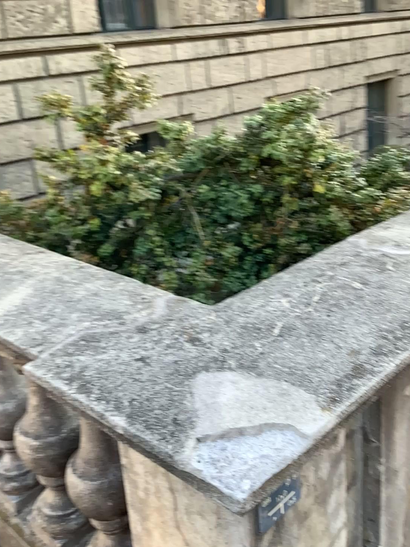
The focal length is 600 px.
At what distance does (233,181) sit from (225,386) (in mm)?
2124

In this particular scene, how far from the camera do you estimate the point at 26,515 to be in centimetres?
197

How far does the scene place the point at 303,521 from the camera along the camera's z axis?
112cm

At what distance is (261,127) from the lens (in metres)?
2.73

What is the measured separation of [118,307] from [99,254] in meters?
1.56

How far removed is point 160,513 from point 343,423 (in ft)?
1.33

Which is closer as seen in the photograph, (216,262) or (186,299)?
(186,299)

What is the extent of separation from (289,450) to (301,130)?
6.49 feet

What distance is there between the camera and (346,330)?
112 centimetres

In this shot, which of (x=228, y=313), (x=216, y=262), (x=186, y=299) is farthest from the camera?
(x=216, y=262)

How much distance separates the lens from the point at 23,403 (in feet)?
6.26

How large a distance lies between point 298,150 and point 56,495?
1.69 m

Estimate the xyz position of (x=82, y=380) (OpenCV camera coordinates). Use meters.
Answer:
(-0.21, 0.18, 1.04)

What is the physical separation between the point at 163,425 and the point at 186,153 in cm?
225

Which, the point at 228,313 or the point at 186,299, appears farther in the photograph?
the point at 186,299

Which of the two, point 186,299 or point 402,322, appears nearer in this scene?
point 402,322

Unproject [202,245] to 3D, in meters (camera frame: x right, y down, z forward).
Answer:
(-0.01, -0.13, 2.82)

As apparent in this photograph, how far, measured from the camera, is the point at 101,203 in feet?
9.22

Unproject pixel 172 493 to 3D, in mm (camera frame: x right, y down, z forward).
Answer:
(-60, 401, 1116)

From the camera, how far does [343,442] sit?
47.3 inches

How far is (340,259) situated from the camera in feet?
4.68

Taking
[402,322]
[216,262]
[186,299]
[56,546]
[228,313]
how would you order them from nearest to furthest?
[402,322] < [228,313] < [186,299] < [56,546] < [216,262]

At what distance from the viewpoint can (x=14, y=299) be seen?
1383mm
